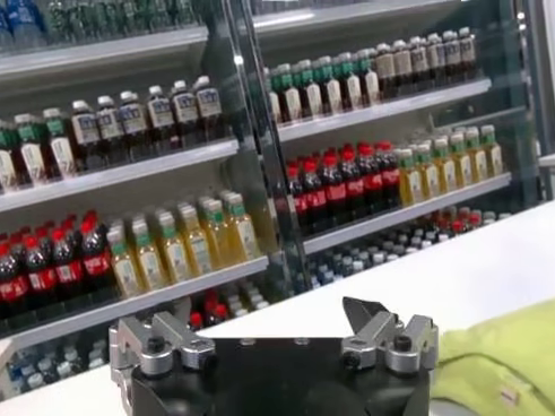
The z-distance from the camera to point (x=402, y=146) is 1430 millimetres.
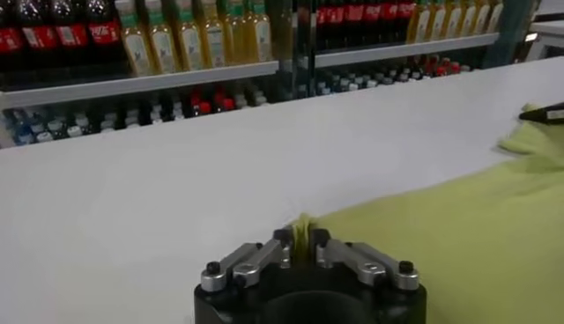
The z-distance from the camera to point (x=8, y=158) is 321 millimetres.
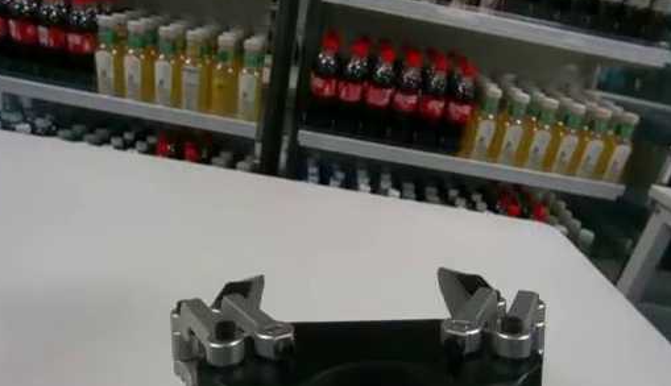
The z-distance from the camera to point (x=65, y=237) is 418 millimetres.
